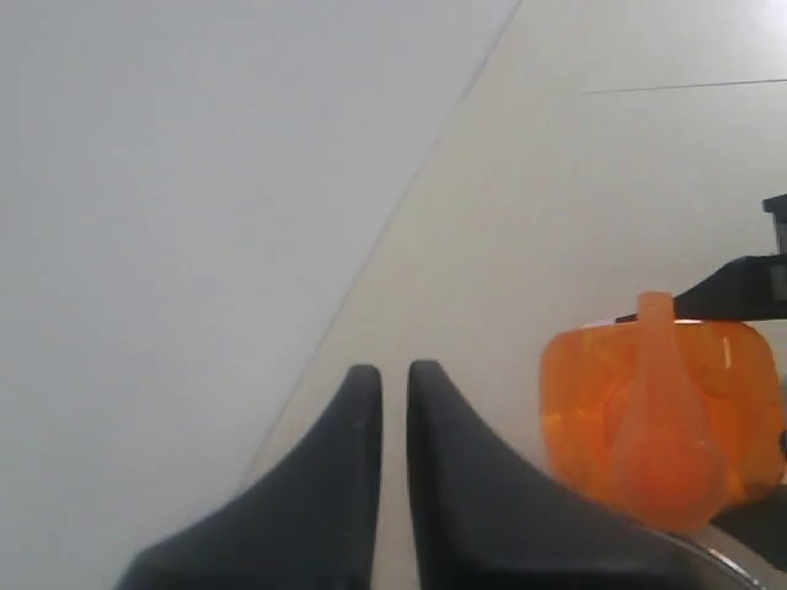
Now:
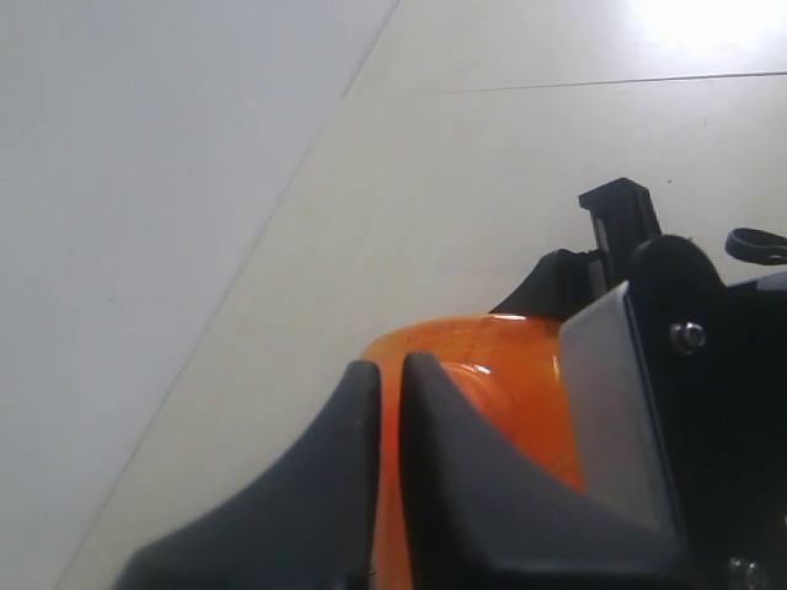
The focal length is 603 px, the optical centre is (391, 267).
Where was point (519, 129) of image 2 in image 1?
[649, 131]
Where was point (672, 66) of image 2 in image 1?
out of view
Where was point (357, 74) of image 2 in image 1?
[487, 80]
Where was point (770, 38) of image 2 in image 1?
out of view
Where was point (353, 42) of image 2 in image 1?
[484, 49]
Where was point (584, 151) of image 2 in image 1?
[717, 153]
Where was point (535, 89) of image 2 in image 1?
[667, 90]
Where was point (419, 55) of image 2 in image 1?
[549, 60]
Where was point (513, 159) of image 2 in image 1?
[642, 161]
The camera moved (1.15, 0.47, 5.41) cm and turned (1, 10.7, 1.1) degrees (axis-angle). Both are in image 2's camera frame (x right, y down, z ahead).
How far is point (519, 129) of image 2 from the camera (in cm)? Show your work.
In image 1: (649, 131)
Lens distortion: small
Corrected for the turn = (649, 131) rotated by (-1, -10.7, -1.1) degrees = (521, 146)
Disparity in y = 146 − 129 = 17 px
Pixels from centre = 146 − 267 = -121 px
Depth = (focal length × move down − pixels from centre × move ahead) ÷ disparity = (603 × 0.47 − (-121) × 5.41) ÷ 17 = (283.41 − (-654.61)) ÷ 17 = 938.02 ÷ 17 = 55.2 cm
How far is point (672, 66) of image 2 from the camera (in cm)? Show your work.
In image 1: out of view, so can't triangulate
Depth ≈ 54.6 cm
